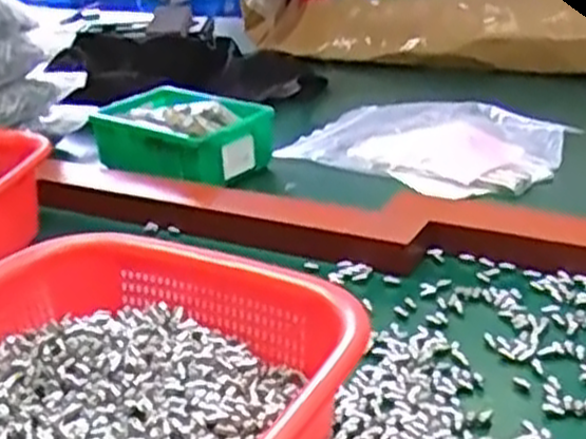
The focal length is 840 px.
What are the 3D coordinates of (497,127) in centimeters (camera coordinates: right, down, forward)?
(18.4, -8.3, 76.0)

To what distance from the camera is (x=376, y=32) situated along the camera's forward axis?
3.311 ft

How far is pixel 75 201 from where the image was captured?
66.3 centimetres

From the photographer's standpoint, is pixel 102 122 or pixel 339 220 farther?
pixel 102 122

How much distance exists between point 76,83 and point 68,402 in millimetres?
545

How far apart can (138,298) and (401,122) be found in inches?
15.92

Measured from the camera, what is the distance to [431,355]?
18.22 inches

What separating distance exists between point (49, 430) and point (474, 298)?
27.4 cm

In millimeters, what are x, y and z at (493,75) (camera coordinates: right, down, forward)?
(236, -170, 996)

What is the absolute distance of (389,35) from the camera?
3.304 feet

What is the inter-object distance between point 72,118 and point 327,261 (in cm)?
40.2

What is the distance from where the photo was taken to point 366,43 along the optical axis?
1.017 m

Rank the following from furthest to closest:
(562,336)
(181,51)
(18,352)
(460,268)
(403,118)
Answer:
(181,51) > (403,118) > (460,268) > (562,336) > (18,352)

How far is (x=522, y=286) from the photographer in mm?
529

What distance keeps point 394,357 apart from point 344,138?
34.9 centimetres

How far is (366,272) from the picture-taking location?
556 millimetres

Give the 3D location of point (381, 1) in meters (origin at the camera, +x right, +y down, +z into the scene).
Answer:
(0.107, -0.263, 1.014)

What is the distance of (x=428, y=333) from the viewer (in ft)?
1.583

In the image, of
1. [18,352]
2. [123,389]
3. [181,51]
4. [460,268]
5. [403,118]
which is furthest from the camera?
[181,51]

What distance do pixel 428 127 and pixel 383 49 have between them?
264 millimetres

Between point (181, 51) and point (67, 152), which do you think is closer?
point (67, 152)

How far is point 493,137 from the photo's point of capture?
0.749 meters

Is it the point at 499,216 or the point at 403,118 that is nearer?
the point at 499,216
